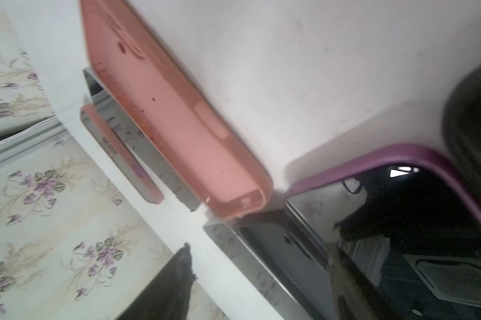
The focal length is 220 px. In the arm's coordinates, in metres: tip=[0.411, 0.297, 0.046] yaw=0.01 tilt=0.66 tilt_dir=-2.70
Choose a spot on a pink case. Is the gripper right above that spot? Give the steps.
Pink case: pixel (213, 162)
Going straight down, the gripper lands at: (289, 206)
Offset right in the image ~ -0.062 m
Offset up in the image ~ -0.013 m (as if seen from straight overhead; perspective puts the point's pixel above the landing spot)
Image right, in the arm's axes = (cos(yaw), sin(yaw)) = (cos(0.01), sin(0.01)) = (1.000, 0.010)
Image up, in the arm's axes = (-sin(yaw), cos(yaw)) = (-0.010, 1.000)
Move = offset right * image right + offset up * image up = -0.062 * (1.000, 0.010) + (-0.013) * (-0.010, 1.000) = (-0.062, -0.014) m
Target = tip + move = (0.411, 0.297) + (-0.062, -0.014) = (0.349, 0.283) m
Length of the move = sqrt((-0.062)**2 + (-0.014)**2) = 0.064 m
Lined up (within 0.02 m)? 0.064 >= 0.02, so no
